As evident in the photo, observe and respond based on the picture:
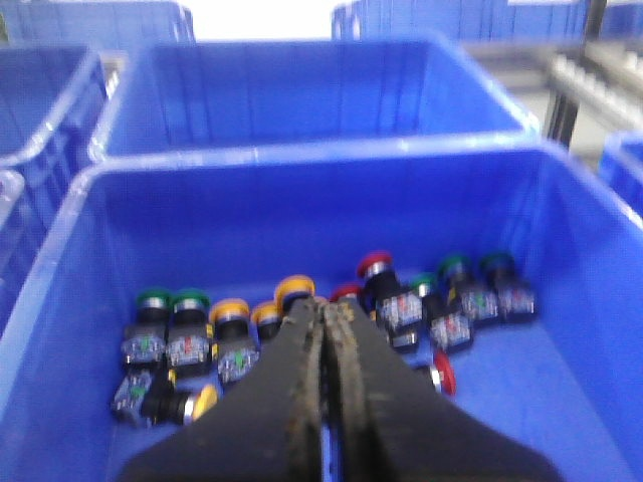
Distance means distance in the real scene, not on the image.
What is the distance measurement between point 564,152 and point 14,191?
466 mm

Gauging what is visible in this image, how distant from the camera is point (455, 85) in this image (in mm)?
645

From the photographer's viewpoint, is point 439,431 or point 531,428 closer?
point 439,431

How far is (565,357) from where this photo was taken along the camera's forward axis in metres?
0.460

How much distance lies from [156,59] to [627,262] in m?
0.607

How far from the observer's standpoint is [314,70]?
0.724 meters

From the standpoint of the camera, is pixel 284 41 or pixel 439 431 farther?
pixel 284 41

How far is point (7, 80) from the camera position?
2.105 feet

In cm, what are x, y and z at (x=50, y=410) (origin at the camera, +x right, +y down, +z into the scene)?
(-16.2, 11.5, 29.7)

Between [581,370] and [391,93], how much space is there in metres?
0.474

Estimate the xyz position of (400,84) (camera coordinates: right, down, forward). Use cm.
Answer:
(11.9, -20.4, 75.3)

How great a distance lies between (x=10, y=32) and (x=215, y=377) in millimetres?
1274

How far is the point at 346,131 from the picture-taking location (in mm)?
787

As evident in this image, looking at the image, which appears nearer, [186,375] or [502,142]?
[186,375]

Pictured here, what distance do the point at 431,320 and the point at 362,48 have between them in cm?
42.6

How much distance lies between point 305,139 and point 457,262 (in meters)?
0.357

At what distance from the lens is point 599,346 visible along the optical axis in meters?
0.413

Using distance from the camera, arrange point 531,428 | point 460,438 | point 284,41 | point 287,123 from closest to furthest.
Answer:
point 460,438
point 531,428
point 284,41
point 287,123

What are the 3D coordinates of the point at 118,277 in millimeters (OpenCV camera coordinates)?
(-183, 53, 445)

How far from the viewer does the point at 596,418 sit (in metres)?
0.419

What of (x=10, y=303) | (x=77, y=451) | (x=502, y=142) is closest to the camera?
(x=77, y=451)

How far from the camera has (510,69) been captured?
3.741ft

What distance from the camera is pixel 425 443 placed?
63mm
